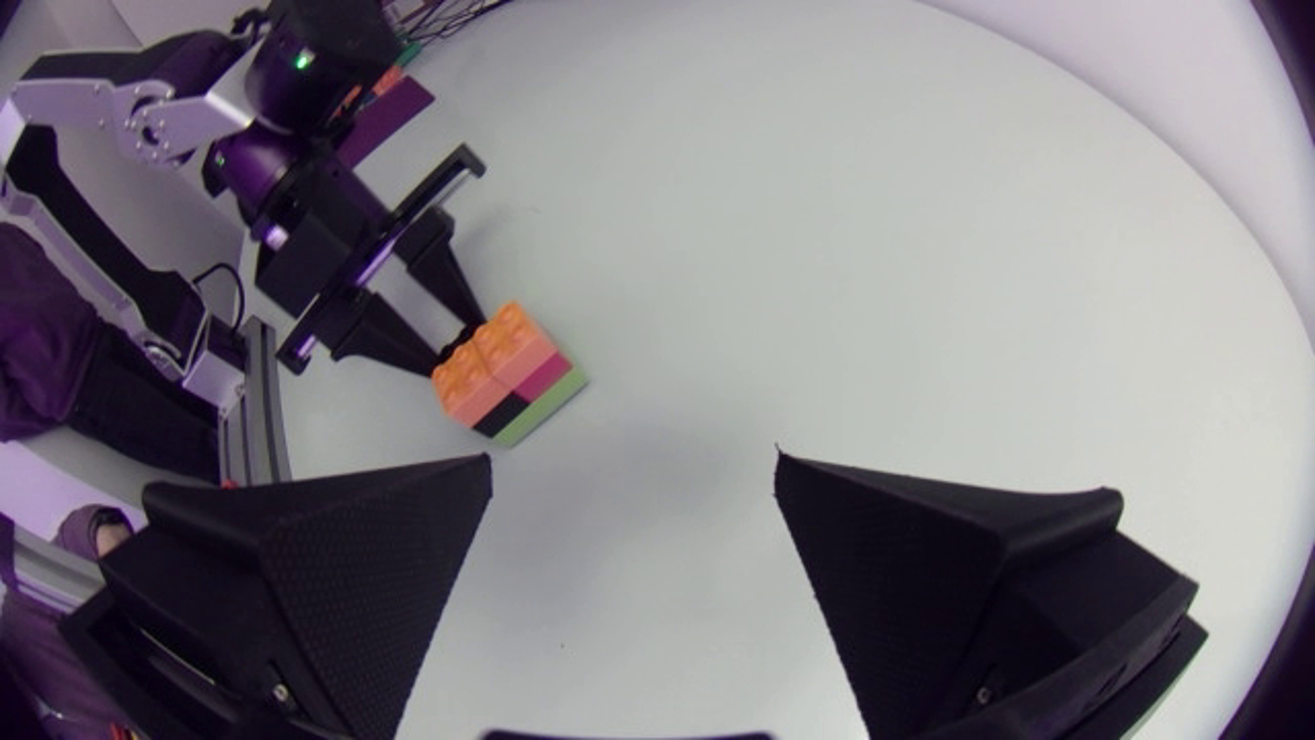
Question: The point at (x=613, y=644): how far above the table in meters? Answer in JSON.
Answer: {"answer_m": 0.000}

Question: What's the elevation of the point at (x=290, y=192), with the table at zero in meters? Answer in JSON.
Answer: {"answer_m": 0.171}

